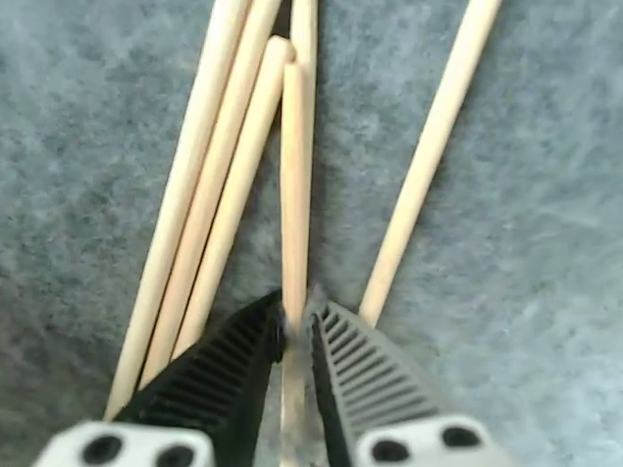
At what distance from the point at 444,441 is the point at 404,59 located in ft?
0.242

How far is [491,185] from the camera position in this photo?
0.109 metres

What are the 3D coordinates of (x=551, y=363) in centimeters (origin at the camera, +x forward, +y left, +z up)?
(14.0, -7.5, -4.1)

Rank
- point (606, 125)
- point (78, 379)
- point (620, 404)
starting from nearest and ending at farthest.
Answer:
point (606, 125), point (78, 379), point (620, 404)

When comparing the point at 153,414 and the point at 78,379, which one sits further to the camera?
the point at 78,379

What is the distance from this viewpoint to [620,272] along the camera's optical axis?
0.125m

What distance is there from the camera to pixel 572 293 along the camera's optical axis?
12.7 centimetres

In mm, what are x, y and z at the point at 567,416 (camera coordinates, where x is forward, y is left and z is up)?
(153, -88, -63)

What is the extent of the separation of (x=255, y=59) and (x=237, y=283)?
55 millimetres

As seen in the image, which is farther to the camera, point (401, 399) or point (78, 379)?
point (78, 379)

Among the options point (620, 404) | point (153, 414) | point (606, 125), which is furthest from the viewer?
point (620, 404)

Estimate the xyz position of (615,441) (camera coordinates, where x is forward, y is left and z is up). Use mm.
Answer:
(162, -112, -76)

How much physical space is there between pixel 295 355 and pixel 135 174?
0.062 m

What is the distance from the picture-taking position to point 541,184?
0.110 m

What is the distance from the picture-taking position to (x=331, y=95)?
0.095 metres

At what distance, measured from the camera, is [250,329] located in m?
0.109

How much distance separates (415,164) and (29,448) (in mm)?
143

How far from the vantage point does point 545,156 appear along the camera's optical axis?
10.6 centimetres

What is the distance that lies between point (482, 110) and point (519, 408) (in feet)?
0.340

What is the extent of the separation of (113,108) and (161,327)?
0.184ft

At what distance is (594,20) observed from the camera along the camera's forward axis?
3.63 inches

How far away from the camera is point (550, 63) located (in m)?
0.096
